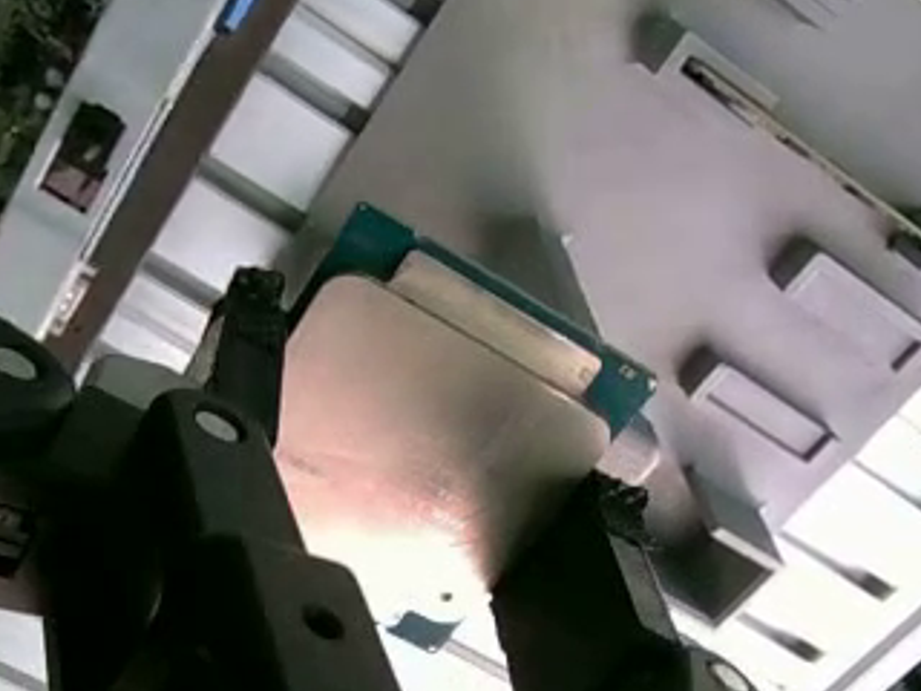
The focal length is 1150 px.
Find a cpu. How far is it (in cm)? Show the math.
Pixel: (430, 424)
Endpoints: (282, 350), (547, 518)
Size in pixels = sqrt((547 - 282)^2 + (518 - 350)^2) = 314 px
True size: about 4.1 cm
Distance from the camera = focal length * true size / size in pixels = 1150 * 4.1 / 314 = 15.0 cm
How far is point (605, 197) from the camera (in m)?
0.38
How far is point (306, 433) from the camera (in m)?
0.14
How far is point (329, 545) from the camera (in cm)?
15.1
